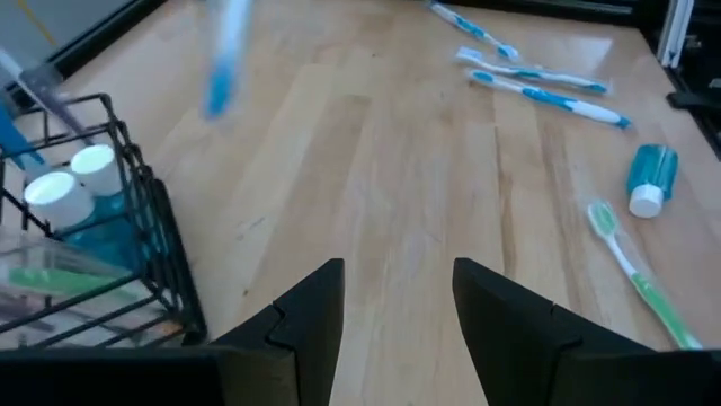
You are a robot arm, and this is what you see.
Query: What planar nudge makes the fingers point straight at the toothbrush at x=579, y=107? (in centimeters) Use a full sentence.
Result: Aligning the claw with the toothbrush at x=579, y=107 in the gripper's own frame takes 23.5cm to the right and 2.1cm up.
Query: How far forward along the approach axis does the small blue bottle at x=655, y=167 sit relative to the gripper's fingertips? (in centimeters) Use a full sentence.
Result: Only counting the approach direction, the small blue bottle at x=655, y=167 is forward of the fingertip plane by 23.2cm.
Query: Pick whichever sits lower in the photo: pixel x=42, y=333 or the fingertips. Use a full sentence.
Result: Pixel x=42, y=333 is lower in the photo.
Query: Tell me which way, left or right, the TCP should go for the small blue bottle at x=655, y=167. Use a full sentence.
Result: The small blue bottle at x=655, y=167 lies to the gripper's right.
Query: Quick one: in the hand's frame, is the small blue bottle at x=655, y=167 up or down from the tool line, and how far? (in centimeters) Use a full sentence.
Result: The up/down offset of the small blue bottle at x=655, y=167 from the tool axis, in the tool frame, is 2.5cm down.
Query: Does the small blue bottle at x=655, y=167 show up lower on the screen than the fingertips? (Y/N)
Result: N.
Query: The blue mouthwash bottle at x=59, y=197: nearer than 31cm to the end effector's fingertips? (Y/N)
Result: Y
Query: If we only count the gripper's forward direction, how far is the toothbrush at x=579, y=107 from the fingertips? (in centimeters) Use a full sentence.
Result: The fingertips would draw even with the toothbrush at x=579, y=107 after a forward move of 33.0cm.
